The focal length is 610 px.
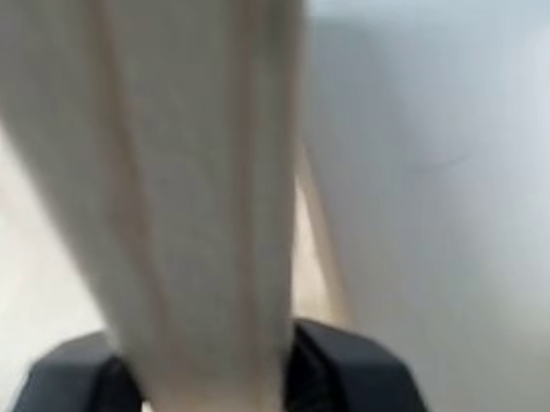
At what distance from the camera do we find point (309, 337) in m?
0.082

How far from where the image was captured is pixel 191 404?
0.086 m

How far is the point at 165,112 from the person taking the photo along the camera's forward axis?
0.053 m

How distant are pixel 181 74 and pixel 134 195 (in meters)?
0.013

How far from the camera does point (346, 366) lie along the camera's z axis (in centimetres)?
7.2

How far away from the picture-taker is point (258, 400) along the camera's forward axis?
0.284 ft

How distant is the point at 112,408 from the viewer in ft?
0.226

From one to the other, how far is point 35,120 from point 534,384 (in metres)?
0.111

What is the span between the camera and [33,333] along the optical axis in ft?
0.478

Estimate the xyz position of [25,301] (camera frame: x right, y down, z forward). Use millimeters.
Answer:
(-66, 25, 155)

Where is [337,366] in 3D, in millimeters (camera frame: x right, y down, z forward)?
(8, 19, 72)

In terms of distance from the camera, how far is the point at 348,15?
246 millimetres

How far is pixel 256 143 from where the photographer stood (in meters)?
0.056

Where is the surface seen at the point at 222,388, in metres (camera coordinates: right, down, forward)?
(-0.007, 0.025, 0.082)

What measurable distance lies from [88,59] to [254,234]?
2.2 cm
